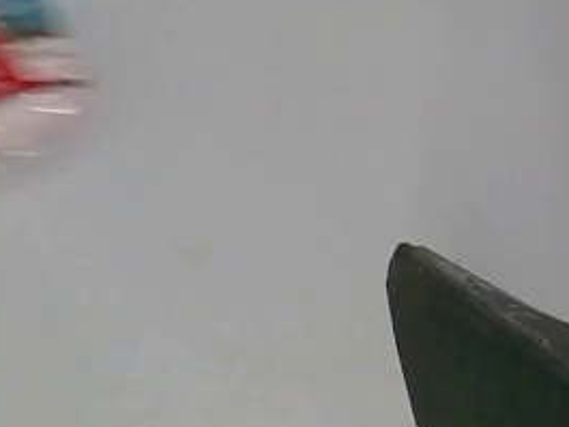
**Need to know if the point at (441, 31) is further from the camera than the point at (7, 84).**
Yep.

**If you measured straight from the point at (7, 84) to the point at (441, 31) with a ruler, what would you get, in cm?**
22.6cm.

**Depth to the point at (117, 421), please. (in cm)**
34.8cm.

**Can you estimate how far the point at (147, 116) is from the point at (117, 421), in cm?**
13.5cm.

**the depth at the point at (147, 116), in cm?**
37.8cm.

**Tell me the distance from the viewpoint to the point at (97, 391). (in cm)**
34.8cm.

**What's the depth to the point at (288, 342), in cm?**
37.8cm.

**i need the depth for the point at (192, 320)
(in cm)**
36.7cm.

